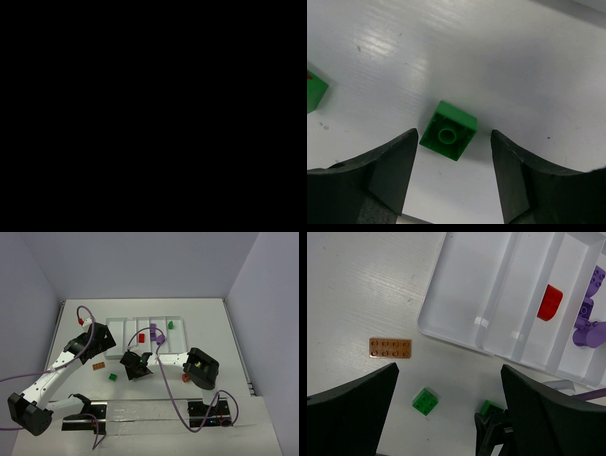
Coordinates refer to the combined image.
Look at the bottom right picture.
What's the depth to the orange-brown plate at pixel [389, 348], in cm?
29.6
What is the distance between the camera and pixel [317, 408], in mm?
65
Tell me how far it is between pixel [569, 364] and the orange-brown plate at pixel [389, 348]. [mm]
351
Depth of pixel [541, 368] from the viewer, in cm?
36.0
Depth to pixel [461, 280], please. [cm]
31.1
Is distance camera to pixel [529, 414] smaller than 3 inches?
no
